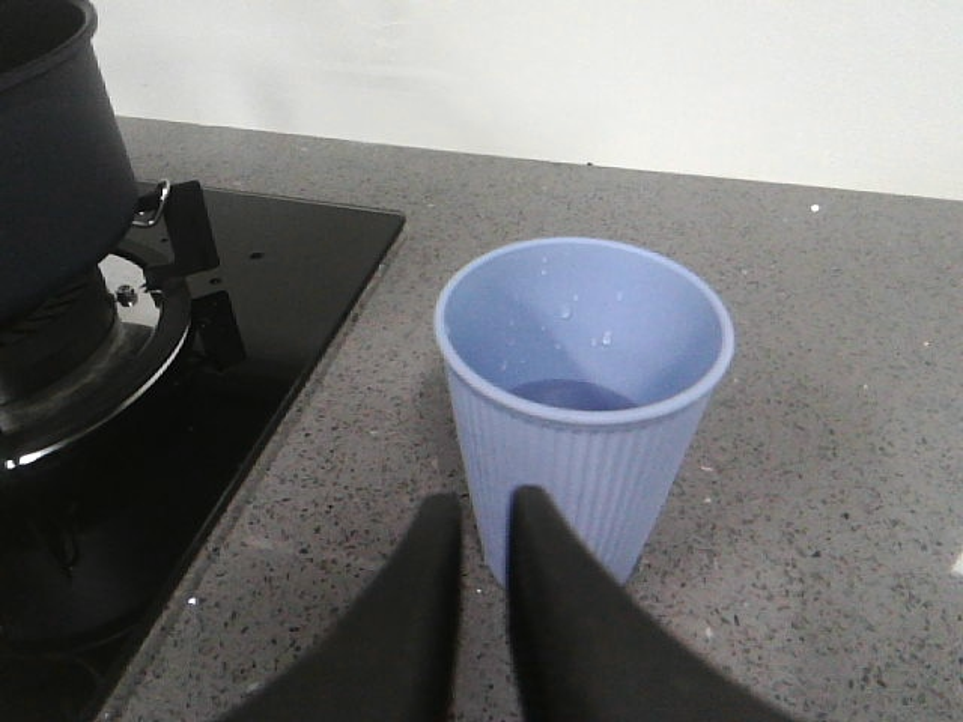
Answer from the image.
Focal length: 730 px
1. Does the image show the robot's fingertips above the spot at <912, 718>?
Yes.
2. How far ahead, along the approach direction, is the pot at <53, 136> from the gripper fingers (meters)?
Close to 0.180 meters.
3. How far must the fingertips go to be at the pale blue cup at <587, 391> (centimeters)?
Close to 14.8 centimeters.
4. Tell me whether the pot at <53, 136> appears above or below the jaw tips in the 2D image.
In the 2D image, the pot at <53, 136> is above the jaw tips.
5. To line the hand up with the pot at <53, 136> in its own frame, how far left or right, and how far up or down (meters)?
In the end effector's frame, pointing the fingers straight at the pot at <53, 136> calls for a shift of 0.154 meters to the left and 0.048 meters up.
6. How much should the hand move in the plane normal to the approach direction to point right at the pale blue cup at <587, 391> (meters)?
You'd move 0.037 meters to the right and 0.036 meters down.
